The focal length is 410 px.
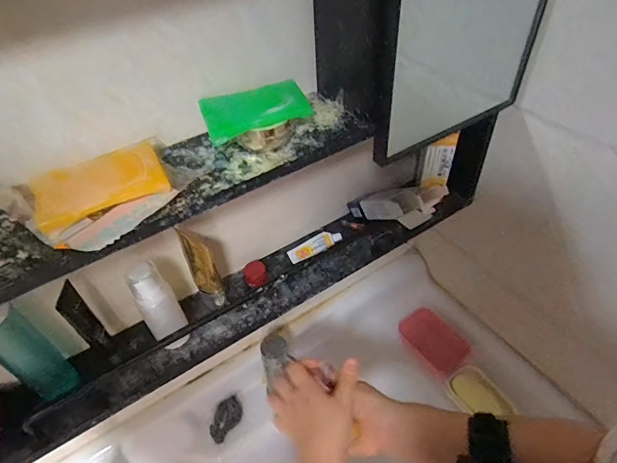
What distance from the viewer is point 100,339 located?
0.474 metres

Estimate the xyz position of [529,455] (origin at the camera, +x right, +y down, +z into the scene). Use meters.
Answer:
(0.207, 0.210, 0.381)

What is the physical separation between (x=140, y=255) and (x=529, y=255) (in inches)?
22.99

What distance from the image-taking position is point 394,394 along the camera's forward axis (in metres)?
0.794

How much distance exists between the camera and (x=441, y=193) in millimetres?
582

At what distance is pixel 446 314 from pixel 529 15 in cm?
58.6

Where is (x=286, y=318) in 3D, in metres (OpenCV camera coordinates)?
(-0.042, 0.169, 0.786)

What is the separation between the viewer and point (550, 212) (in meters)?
0.577

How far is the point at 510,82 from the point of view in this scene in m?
0.547

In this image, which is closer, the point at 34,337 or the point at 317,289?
the point at 34,337

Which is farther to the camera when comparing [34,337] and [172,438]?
[172,438]

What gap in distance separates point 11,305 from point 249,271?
0.915 feet

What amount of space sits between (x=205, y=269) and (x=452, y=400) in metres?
0.536

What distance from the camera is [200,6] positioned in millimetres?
387

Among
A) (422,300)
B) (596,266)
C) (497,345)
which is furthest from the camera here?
(422,300)

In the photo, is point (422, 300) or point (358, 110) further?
point (422, 300)

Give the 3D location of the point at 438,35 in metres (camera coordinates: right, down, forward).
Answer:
(0.191, -0.288, 0.598)

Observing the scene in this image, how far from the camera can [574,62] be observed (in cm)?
49.3

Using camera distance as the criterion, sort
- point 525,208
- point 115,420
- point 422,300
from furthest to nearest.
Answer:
point 422,300, point 115,420, point 525,208

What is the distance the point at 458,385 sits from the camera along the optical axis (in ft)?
2.508

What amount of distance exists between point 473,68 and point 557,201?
0.221m

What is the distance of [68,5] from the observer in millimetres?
333

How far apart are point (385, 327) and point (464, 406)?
0.233 meters
